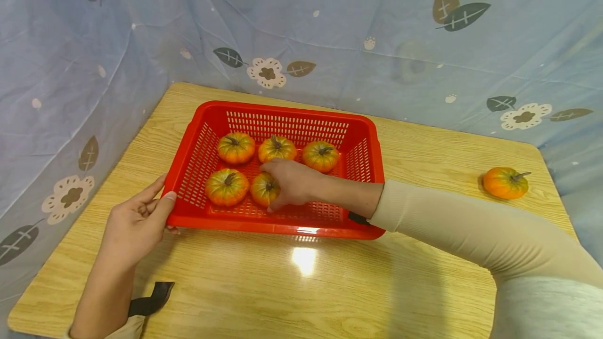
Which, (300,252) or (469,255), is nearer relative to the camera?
(469,255)

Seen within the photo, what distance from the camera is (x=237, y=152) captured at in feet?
1.417

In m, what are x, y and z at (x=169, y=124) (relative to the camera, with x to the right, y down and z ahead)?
(-0.311, -0.118, 0.521)

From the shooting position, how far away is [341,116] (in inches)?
17.33

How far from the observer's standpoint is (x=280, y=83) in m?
0.540

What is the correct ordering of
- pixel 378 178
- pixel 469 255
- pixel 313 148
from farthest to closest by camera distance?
pixel 313 148, pixel 378 178, pixel 469 255

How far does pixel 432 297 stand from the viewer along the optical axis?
1.269 ft

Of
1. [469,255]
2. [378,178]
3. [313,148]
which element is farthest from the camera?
[313,148]

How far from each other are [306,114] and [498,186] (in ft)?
1.460

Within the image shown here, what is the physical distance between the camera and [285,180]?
331mm

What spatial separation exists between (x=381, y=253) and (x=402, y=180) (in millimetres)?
185

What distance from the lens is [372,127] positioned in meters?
0.427

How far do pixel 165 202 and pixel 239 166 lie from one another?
175mm

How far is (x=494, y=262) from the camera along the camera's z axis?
0.708 feet

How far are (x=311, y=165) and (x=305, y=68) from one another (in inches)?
9.80

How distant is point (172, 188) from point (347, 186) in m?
0.262

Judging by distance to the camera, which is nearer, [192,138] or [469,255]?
[469,255]

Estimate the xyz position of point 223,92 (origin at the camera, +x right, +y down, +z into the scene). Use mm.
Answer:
(-205, -227, 582)

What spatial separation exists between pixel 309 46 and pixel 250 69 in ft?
0.502

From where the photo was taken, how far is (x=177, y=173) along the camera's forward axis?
0.349m

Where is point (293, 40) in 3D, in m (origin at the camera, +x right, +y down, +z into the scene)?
(-0.015, -0.288, 0.441)

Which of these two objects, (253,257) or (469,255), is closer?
(469,255)

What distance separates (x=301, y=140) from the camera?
0.495 m
